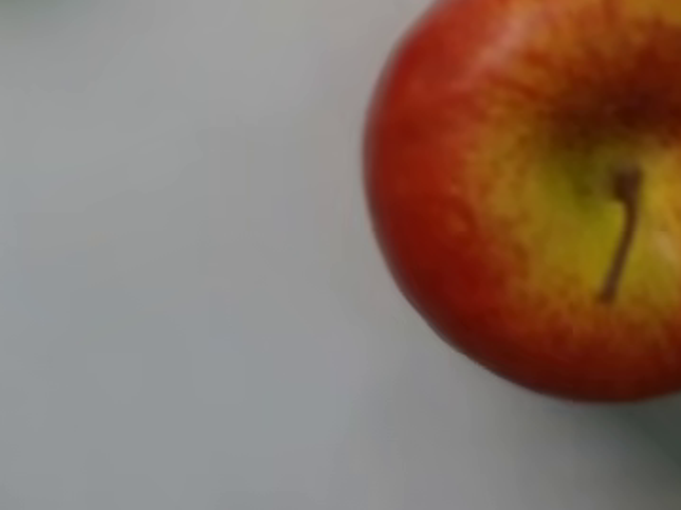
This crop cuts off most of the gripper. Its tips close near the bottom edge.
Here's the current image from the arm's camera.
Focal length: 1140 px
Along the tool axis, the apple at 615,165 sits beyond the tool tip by 0.058m.
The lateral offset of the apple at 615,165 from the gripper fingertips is 0.038m right.
